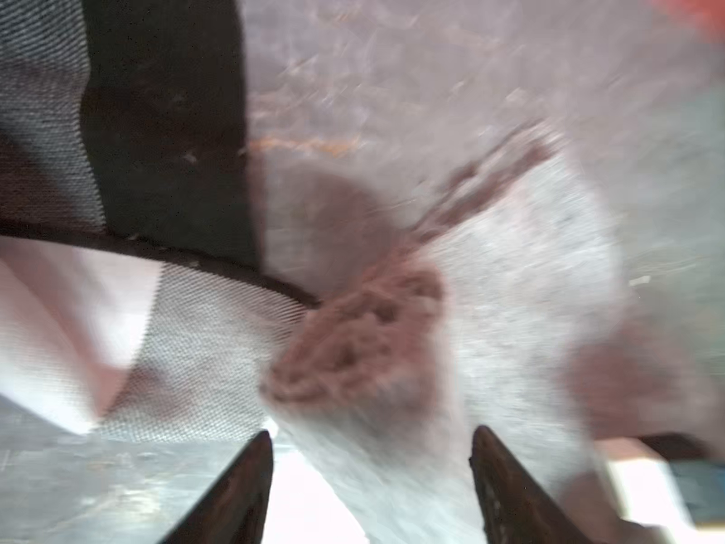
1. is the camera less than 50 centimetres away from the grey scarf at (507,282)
yes
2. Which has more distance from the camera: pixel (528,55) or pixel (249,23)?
pixel (528,55)
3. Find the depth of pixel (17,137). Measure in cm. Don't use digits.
fifteen centimetres
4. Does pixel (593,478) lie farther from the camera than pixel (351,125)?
yes
